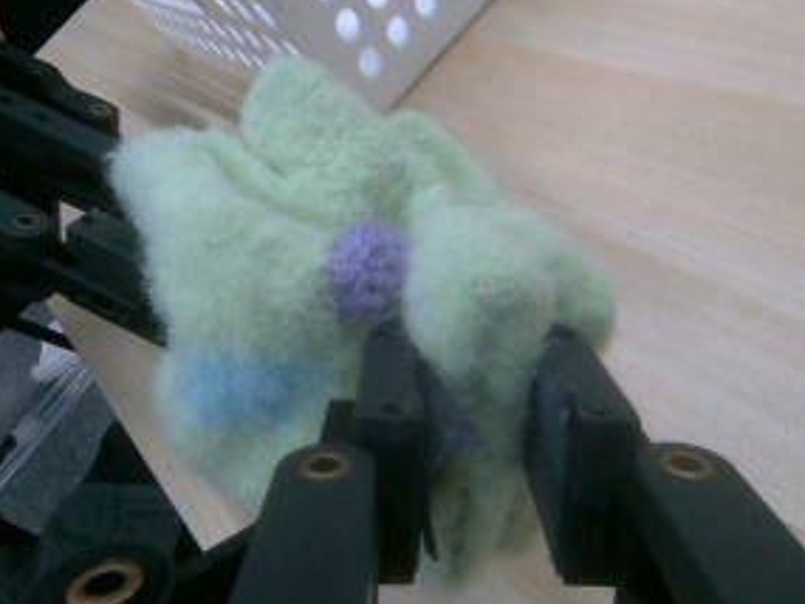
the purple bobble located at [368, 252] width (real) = 0.4 inches
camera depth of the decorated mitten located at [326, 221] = 3.7 inches
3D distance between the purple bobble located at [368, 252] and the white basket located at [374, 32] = 5.8 inches
